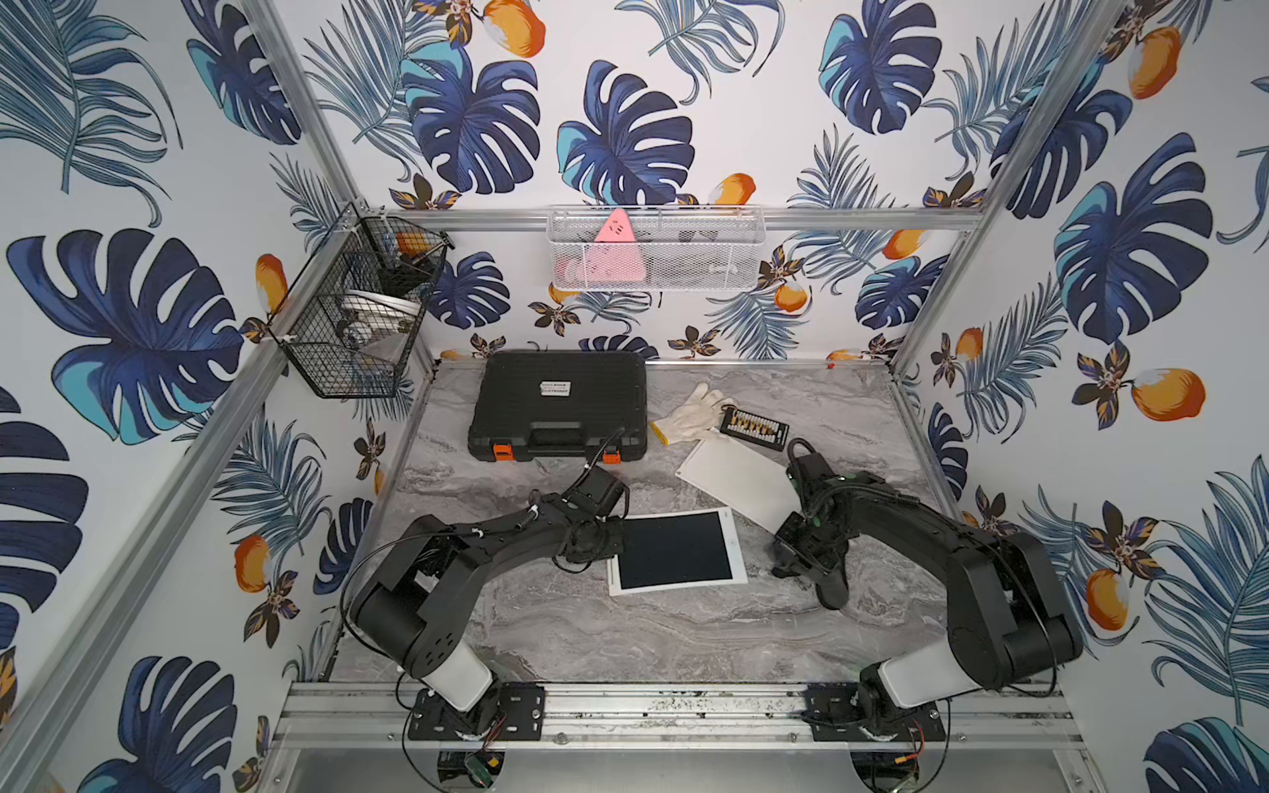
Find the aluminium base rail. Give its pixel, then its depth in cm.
(364, 713), 77.1 cm
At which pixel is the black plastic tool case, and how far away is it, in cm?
(538, 406), 107.7 cm
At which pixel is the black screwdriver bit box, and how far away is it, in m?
(770, 433), 1.088 m
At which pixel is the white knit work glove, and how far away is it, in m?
(700, 412), 1.140 m
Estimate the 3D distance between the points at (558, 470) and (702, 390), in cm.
39.1
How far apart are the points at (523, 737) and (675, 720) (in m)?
0.231
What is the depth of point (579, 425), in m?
1.022
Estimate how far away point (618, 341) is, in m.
1.247
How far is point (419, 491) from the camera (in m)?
1.014
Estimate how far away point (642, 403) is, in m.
1.087
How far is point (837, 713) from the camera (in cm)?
75.5
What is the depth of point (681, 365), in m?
1.291
